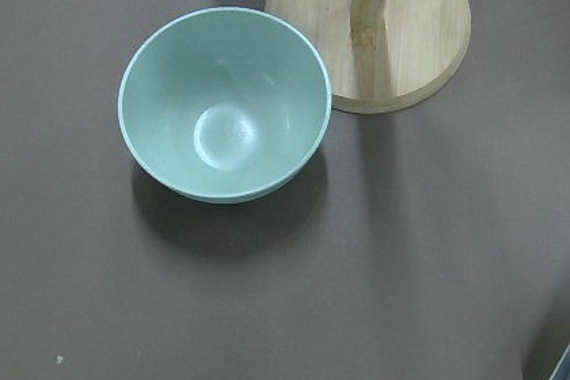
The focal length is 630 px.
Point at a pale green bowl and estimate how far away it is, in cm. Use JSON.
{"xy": [224, 102], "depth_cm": 44.1}
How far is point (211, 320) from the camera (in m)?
0.409
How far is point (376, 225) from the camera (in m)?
0.420
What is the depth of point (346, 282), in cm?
41.0
